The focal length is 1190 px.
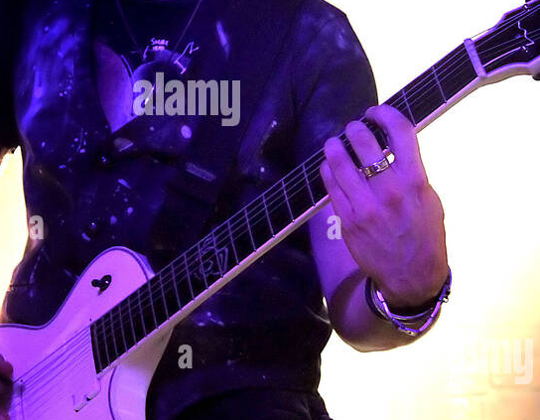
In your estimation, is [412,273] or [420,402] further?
[420,402]

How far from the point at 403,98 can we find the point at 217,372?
35cm

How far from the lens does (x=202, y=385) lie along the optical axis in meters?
1.26

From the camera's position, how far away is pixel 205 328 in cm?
128

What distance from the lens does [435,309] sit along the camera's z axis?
119 cm

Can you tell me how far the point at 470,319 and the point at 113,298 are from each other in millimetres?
2066

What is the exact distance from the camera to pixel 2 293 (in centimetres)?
220

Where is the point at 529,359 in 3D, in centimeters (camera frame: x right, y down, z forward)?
(73, 42, 343)

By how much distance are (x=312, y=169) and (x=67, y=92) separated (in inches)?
13.6

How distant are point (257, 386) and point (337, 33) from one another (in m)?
0.42

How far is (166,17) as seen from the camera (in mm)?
1440

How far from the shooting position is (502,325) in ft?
11.0

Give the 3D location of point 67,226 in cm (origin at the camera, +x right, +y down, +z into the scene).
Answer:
(-23, 2, 137)

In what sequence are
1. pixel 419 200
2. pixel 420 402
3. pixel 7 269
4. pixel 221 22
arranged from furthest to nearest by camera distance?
pixel 420 402, pixel 7 269, pixel 221 22, pixel 419 200

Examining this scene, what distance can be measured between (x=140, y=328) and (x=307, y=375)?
189 mm

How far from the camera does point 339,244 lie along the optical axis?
130cm

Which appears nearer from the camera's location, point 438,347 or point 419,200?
point 419,200

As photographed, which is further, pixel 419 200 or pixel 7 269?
pixel 7 269

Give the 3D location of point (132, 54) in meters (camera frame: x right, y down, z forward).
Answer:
(-0.17, -0.19, 1.43)

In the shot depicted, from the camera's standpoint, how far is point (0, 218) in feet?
7.21

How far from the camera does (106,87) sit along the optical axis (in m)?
1.41

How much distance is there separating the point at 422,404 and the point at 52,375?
74.3 inches

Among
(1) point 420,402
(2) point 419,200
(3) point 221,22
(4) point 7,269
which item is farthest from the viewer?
(1) point 420,402
